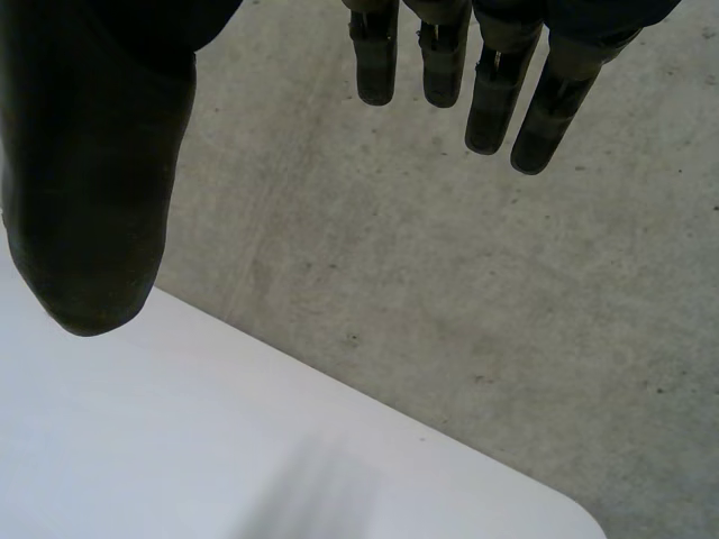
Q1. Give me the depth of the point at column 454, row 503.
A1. Roughly 56 centimeters from the viewpoint.

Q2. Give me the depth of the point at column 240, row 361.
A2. Roughly 65 centimeters from the viewpoint.

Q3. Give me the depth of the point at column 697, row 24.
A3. Roughly 56 centimeters from the viewpoint.

